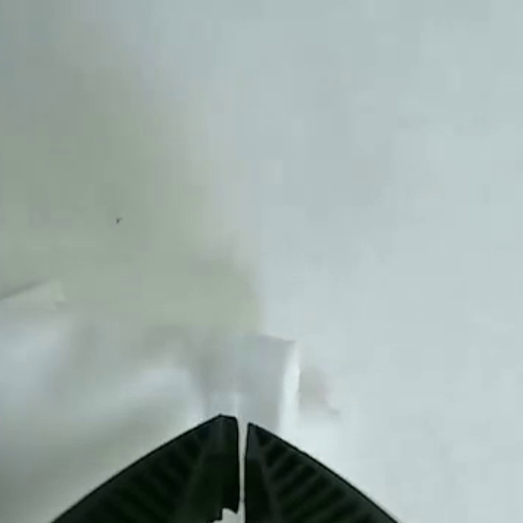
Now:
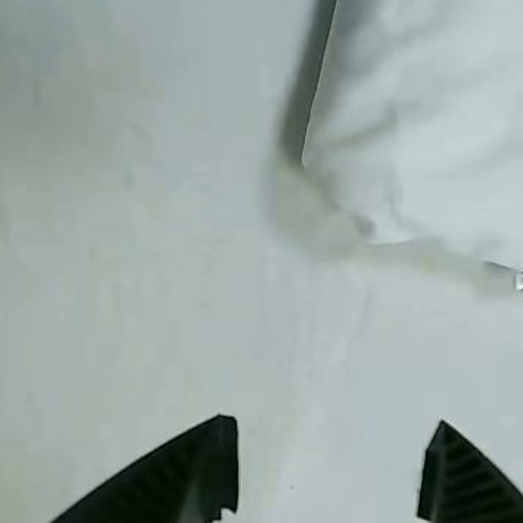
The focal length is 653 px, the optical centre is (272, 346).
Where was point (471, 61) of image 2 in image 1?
out of view
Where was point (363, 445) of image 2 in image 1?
out of view
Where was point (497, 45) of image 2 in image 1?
out of view
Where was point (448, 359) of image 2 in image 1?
out of view
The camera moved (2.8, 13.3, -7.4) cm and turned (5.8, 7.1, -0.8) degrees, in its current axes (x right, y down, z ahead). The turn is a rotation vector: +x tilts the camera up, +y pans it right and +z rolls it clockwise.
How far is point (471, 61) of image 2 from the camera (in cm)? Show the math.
Match in image 1: out of view, so can't triangulate
Estimated depth ≈ 23.0 cm
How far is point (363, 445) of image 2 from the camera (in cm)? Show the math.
Match in image 1: out of view, so can't triangulate
Estimated depth ≈ 27.3 cm
